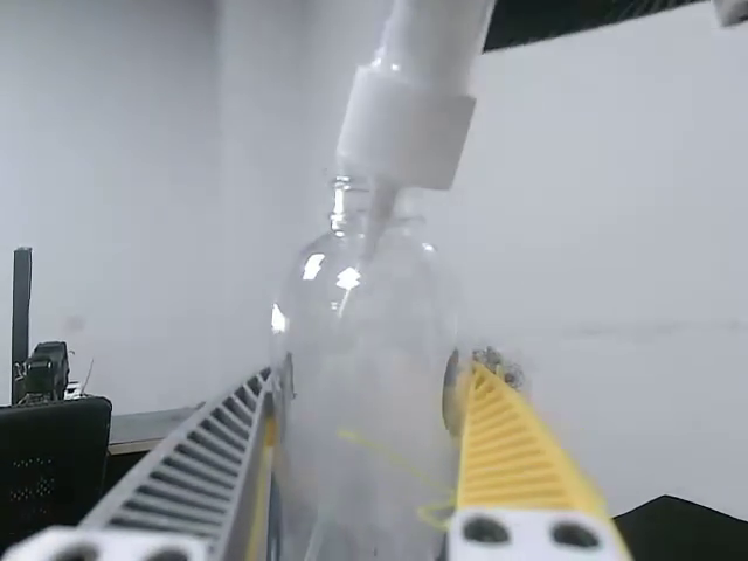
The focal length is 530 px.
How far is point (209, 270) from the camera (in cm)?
218.5
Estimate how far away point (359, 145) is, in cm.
12.0
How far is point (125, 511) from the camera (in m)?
0.098
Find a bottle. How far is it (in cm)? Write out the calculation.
Position in the image: (365, 462)
Edges: (277, 369), (446, 367)
Span in the image = sqrt((446 - 277)**2 + (369 - 367)**2) = 169 px
Physical span ~ 4.2 cm
Distance = focal length * physical span / span in the image = 530 * 4.2 / 169 = 13.2 cm
